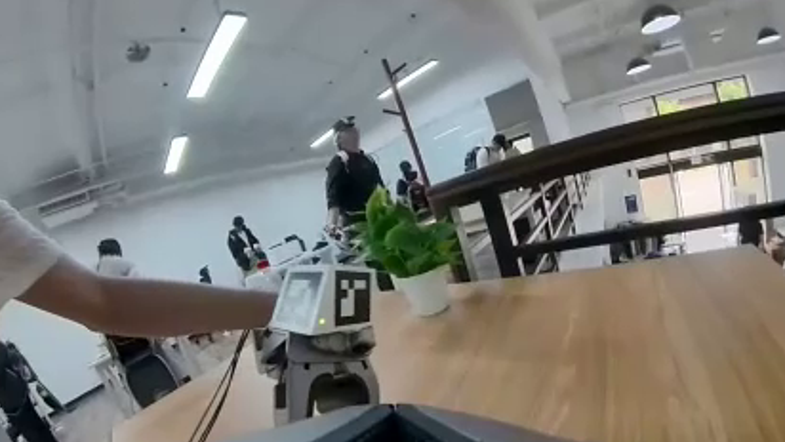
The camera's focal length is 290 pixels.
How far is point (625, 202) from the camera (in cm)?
622.4
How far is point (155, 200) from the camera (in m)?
4.579
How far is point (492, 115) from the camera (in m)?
5.018
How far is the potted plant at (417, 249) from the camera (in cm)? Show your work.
Physical size ≈ 24.6 cm
Opposite edges: (374, 197), (447, 285)
Apparent size = √((447 - 374)² + (285 - 197)²) = 114 px
Depth = focal length × physical size / apparent size = 290 × 24.6 / 114 = 62.6 cm
